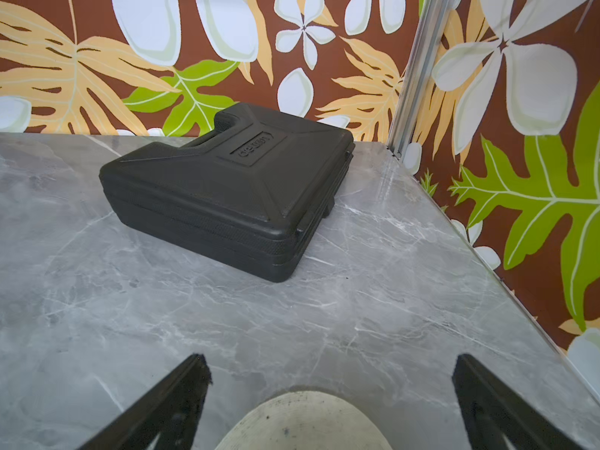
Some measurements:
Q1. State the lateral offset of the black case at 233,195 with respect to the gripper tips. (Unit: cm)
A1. That's 8.5 cm left.

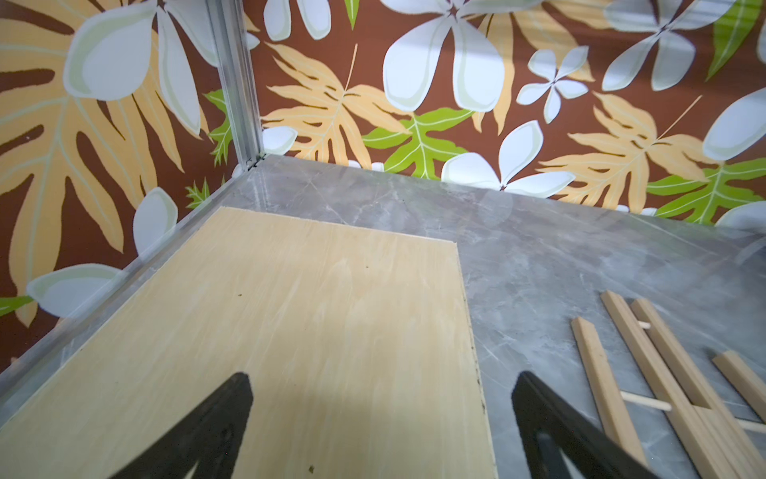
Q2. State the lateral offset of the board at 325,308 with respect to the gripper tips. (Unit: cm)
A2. That's 5.1 cm left.

